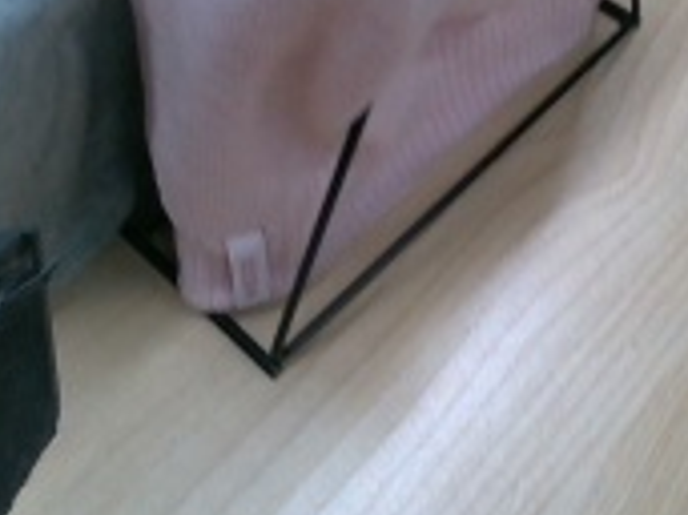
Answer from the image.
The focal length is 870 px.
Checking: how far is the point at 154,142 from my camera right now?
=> ~21.5 cm
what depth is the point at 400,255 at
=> ~27.7 cm
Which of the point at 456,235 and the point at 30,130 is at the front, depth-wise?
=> the point at 30,130
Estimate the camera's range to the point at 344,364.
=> ~26.0 cm
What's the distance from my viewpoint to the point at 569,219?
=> ~28.2 cm
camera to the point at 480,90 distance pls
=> ~28.9 cm
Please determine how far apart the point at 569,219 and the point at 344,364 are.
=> ~8.8 cm
